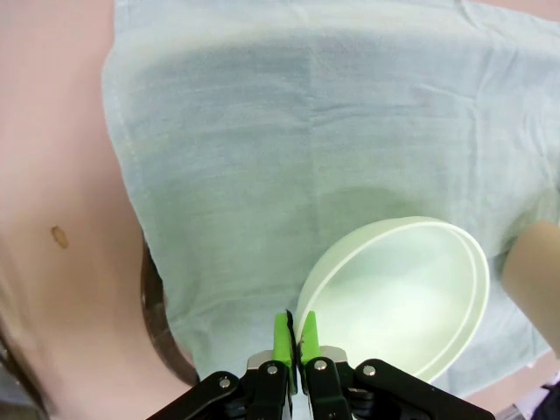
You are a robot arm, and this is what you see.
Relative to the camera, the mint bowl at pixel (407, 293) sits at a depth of 17.1 cm.
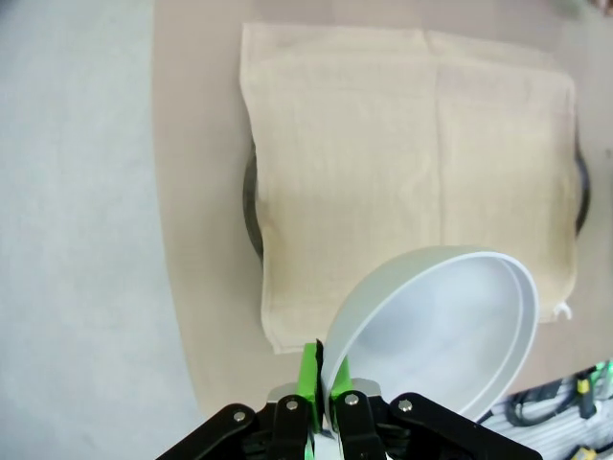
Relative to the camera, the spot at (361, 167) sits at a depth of 37.1 cm.
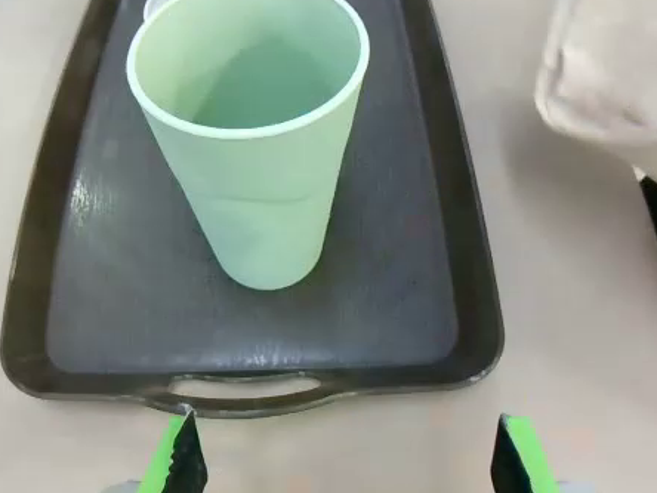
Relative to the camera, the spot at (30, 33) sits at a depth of 41.1 cm.
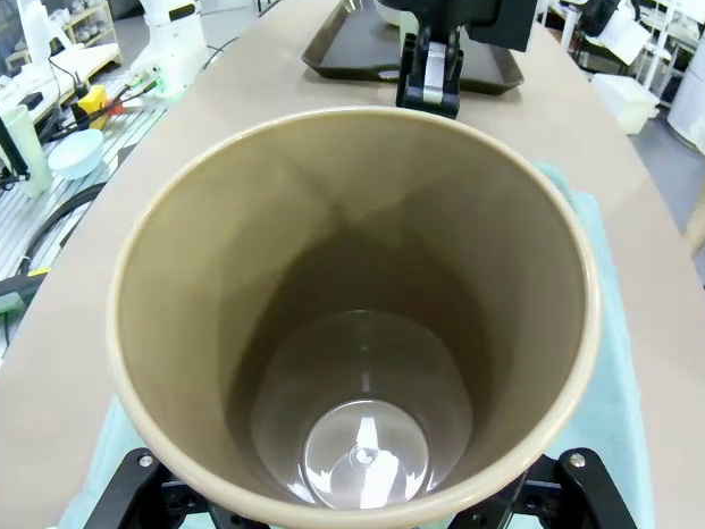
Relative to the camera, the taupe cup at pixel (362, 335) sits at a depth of 16.4 cm.
